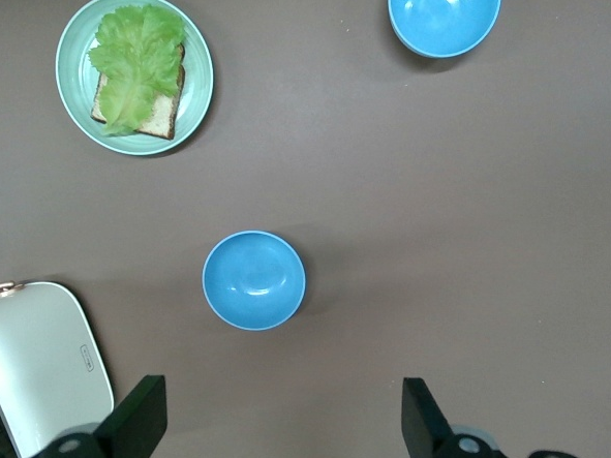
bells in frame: false
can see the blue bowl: true
